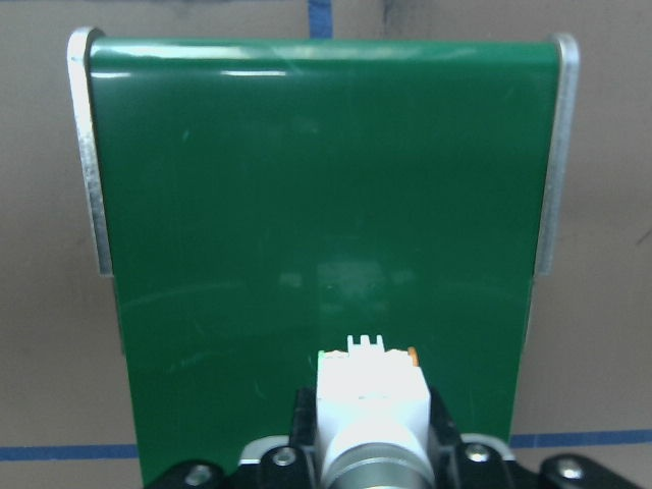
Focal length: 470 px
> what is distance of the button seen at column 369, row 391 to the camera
about 131 millimeters
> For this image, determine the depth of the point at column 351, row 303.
about 169 millimeters
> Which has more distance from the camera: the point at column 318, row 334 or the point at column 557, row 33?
the point at column 557, row 33
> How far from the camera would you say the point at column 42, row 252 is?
about 236 millimeters
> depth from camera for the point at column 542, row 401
about 270 millimeters
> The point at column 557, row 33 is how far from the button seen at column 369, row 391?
about 185 millimeters
